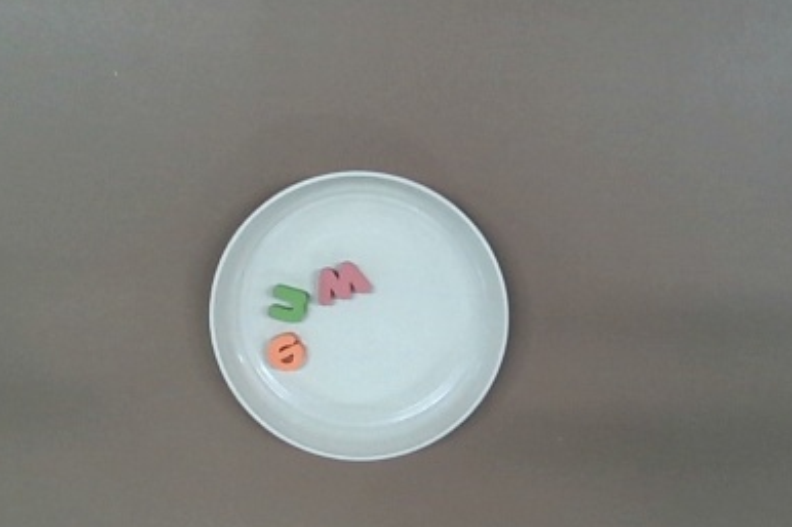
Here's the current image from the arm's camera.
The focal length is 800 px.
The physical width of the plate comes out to 198 mm.
